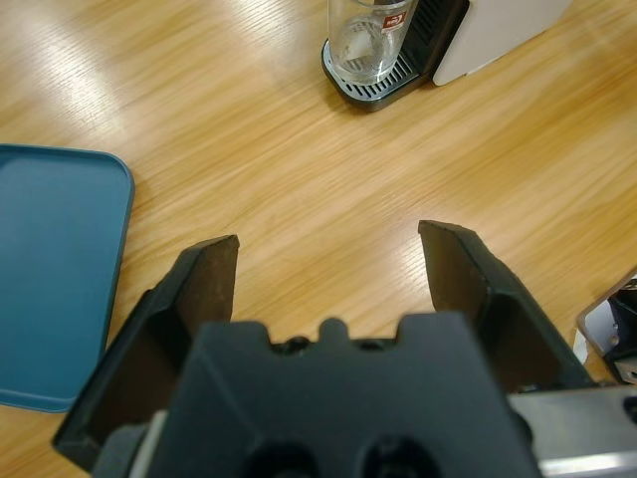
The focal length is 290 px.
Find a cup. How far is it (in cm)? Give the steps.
Location: (368, 30)
Opposite edges: (329, 42), (402, 42)
Apparent size = 402 - 329 = 73 px
Real size ≈ 6.1 cm
Distance = focal length * real size / apparent size = 290 * 6.1 / 73 = 24.2 cm
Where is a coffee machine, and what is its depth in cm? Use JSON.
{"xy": [454, 37], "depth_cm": 24.9}
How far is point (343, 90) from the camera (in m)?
0.28
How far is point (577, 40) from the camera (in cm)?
33.2
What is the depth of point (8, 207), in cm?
28.0
